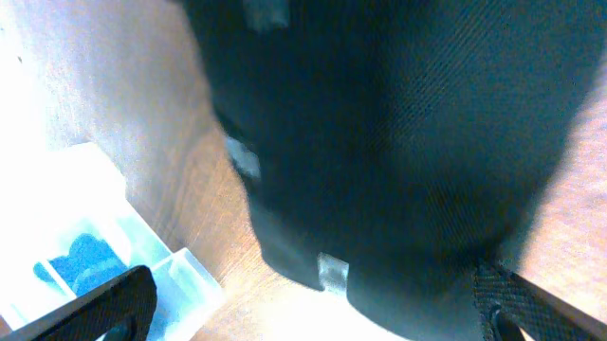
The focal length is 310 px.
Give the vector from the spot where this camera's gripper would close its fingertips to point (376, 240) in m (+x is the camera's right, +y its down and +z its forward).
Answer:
(0.036, -0.001, 0.051)

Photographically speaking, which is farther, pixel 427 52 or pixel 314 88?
pixel 314 88

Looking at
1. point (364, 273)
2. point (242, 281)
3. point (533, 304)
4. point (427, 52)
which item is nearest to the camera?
point (533, 304)

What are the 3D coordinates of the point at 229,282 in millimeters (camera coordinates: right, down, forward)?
(-69, 111, 301)

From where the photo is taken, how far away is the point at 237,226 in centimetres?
24.0

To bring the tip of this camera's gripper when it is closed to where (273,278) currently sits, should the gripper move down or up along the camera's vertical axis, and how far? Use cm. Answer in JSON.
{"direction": "down", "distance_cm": 5.3}

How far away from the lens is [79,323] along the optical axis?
0.06m

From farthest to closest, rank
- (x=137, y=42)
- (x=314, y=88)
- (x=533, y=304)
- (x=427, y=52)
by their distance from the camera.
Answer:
(x=137, y=42) > (x=314, y=88) > (x=427, y=52) > (x=533, y=304)

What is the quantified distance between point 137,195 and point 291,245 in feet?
0.78

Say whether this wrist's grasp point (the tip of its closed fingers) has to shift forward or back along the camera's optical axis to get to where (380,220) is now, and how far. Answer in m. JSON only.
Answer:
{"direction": "forward", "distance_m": 0.046}

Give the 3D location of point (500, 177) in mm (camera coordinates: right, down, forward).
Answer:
(70, 3, 108)

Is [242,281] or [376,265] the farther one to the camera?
[242,281]

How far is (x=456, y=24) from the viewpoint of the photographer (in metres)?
0.09

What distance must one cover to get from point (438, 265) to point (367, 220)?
36 millimetres

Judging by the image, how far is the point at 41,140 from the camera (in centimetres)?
50.2

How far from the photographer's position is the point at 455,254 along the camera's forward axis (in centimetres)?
12.7

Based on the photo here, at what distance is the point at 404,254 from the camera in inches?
5.50

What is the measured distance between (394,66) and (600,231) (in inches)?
3.41

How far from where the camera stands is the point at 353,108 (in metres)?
0.13

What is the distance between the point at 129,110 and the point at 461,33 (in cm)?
25.6

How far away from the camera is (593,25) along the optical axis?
0.261ft

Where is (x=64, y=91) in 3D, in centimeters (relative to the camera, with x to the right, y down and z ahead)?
(-25.7, -8.5, 33.1)

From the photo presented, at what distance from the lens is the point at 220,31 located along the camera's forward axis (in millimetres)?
155

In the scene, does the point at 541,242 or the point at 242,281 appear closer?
the point at 541,242

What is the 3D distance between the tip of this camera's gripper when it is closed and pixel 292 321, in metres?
0.19

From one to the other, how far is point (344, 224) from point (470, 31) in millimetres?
97
